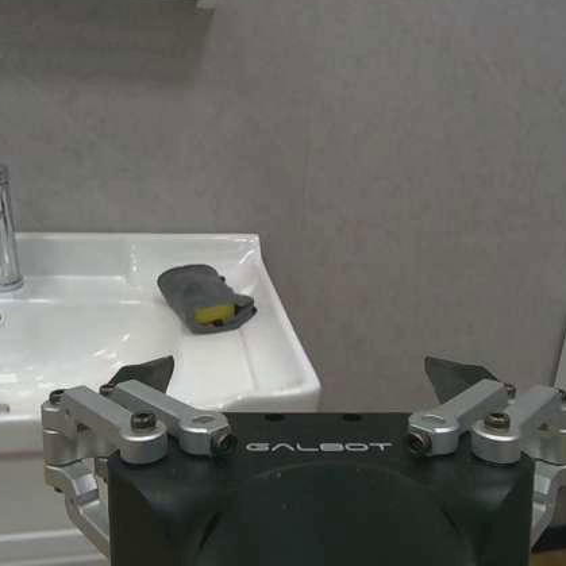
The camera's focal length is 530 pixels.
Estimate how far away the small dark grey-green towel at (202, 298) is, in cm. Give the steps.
Physical size: about 8.3 cm
Edges: (182, 319), (223, 278)
Size in the image = sqrt((223 - 182)^2 + (319 - 278)^2) = 58 px
Distance from the camera = focal length * physical size / size in the image = 530 * 8.3 / 58 = 75.8 cm
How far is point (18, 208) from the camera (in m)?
0.857
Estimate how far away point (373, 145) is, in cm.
93.7
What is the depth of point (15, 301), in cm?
77.8
